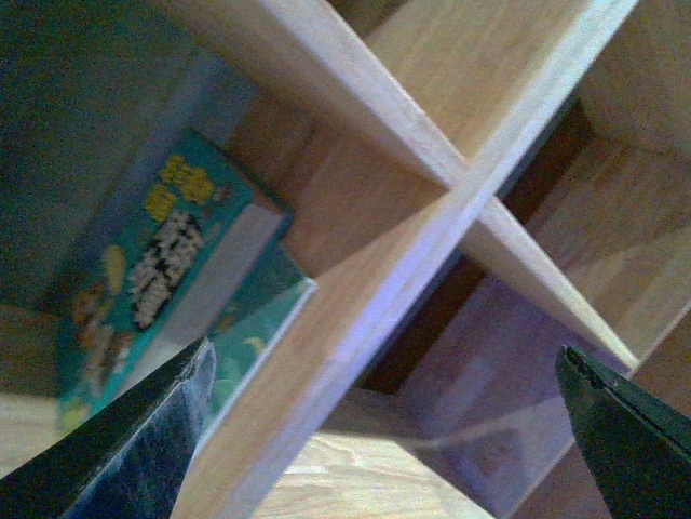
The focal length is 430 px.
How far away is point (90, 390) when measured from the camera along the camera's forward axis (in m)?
0.330

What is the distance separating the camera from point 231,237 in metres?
0.309

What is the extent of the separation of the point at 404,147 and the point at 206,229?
0.566ft

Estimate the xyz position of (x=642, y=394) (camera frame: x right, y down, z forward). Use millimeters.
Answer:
(57, 25, 82)

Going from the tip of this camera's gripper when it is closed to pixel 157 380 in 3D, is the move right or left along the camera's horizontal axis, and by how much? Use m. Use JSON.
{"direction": "left", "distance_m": 0.045}

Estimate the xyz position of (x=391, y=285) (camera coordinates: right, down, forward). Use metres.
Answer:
(0.026, 0.012, 0.246)

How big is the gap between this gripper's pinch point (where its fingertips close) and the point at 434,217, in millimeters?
148

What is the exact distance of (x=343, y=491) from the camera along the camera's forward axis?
48.3 cm

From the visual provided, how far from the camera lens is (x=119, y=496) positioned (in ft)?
0.220

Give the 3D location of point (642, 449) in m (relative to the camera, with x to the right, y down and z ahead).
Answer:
(0.053, 0.033, 0.076)

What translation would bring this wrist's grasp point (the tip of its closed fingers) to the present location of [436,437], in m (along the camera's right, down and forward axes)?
(0.160, 0.296, 0.692)

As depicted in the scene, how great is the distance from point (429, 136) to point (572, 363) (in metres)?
0.136

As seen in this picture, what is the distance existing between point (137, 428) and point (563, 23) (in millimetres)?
264

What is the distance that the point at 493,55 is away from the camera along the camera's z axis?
243mm

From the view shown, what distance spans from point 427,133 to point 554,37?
0.312 feet

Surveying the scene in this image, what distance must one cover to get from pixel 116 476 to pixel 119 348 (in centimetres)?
29.8

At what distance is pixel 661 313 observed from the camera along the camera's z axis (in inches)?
24.98

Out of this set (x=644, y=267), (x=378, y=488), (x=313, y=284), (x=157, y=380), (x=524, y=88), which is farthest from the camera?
(x=644, y=267)

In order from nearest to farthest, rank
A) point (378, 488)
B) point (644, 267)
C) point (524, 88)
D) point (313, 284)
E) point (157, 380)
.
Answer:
point (157, 380) < point (524, 88) < point (313, 284) < point (378, 488) < point (644, 267)

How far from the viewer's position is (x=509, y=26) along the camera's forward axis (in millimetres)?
243

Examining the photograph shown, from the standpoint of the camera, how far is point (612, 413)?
83 mm

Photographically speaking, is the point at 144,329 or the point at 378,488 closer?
the point at 144,329

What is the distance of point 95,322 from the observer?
0.365 meters

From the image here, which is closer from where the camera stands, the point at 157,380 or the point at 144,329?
the point at 157,380

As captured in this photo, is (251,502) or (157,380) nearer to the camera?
(157,380)

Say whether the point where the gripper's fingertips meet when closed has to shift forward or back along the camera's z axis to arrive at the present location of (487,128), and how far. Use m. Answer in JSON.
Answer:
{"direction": "forward", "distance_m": 0.129}

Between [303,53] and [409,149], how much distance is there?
69 mm
